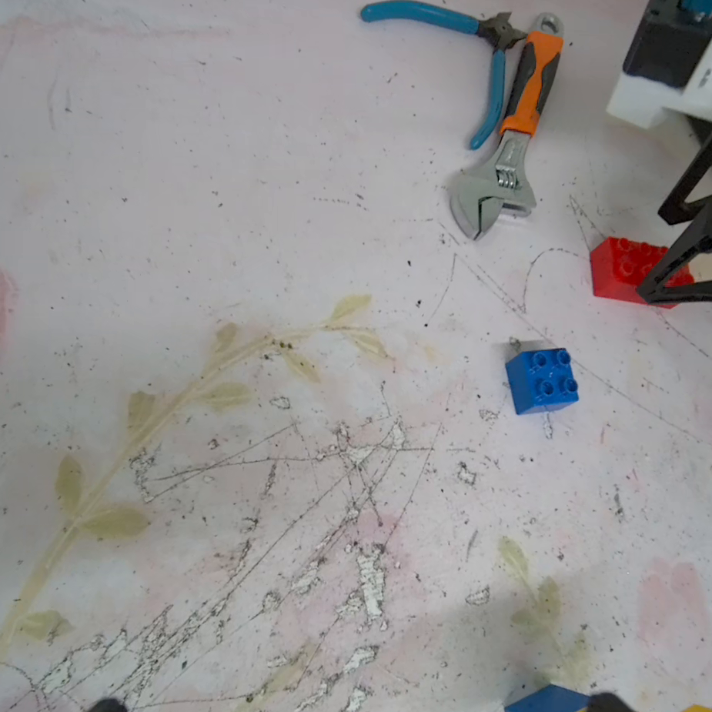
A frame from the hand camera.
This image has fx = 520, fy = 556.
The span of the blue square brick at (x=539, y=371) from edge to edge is 4 cm.
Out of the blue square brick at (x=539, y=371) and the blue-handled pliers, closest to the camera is the blue square brick.
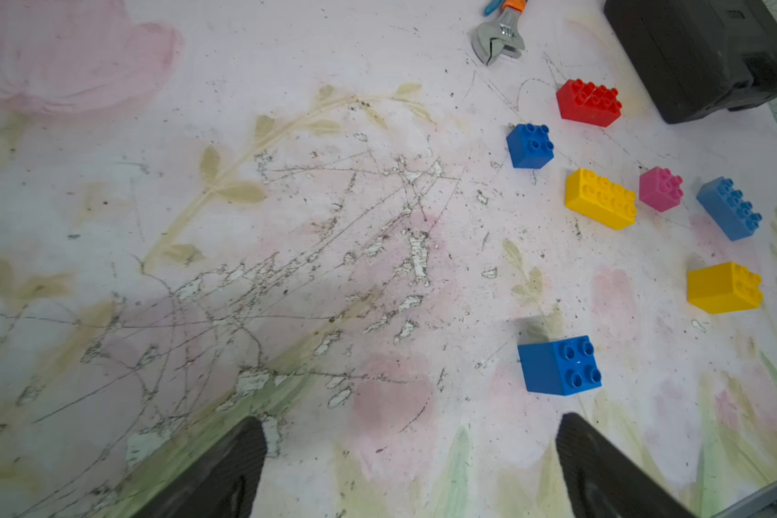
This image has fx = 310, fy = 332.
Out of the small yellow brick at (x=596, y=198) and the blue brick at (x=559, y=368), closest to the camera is the blue brick.
